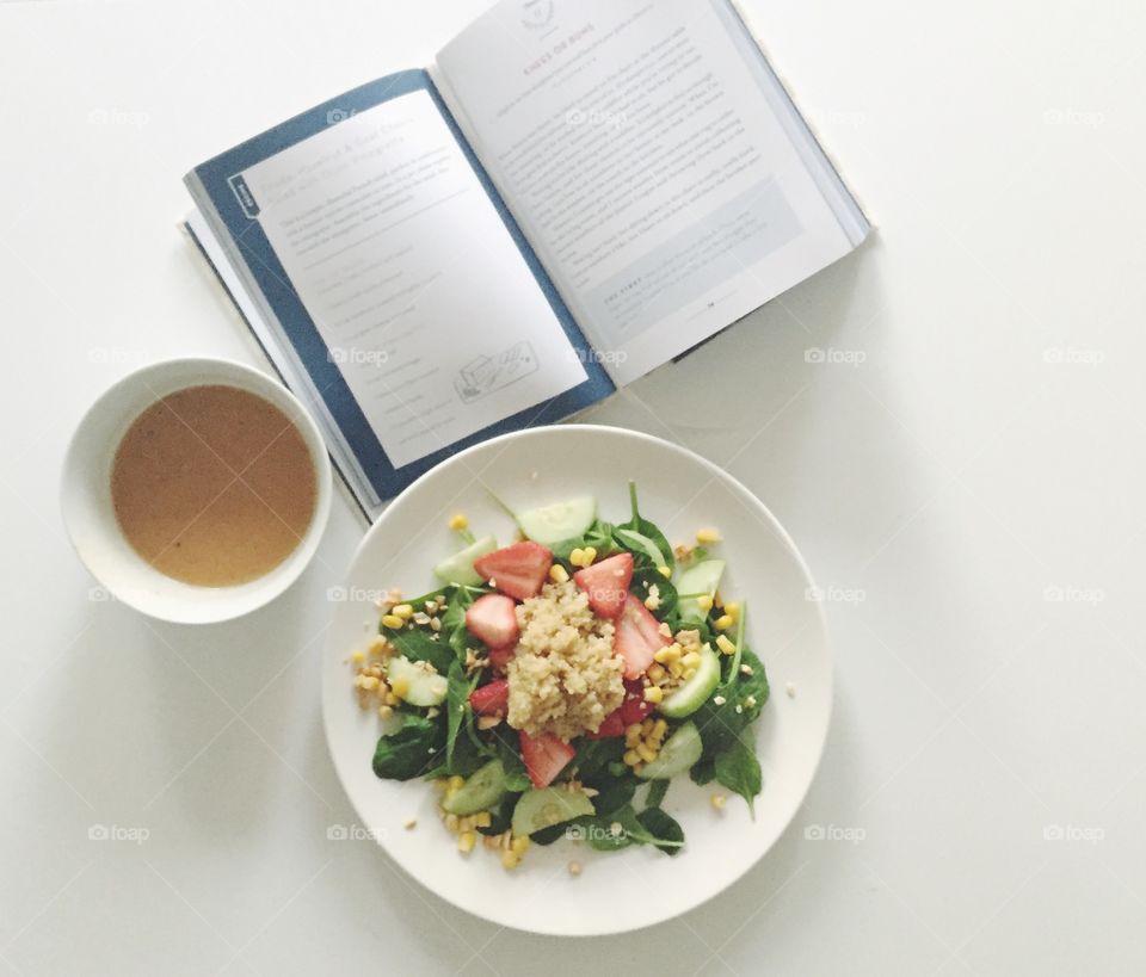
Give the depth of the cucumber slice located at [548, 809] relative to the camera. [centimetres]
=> Approx. 76.0 centimetres
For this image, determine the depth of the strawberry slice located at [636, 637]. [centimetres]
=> Approx. 75.3 centimetres
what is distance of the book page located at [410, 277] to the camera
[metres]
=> Approx. 0.760 metres
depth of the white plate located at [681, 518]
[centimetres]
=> Approx. 77.5 centimetres
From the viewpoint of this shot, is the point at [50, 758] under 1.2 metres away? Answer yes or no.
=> Yes
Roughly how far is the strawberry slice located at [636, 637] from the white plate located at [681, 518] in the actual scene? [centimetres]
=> Approx. 7.0 centimetres
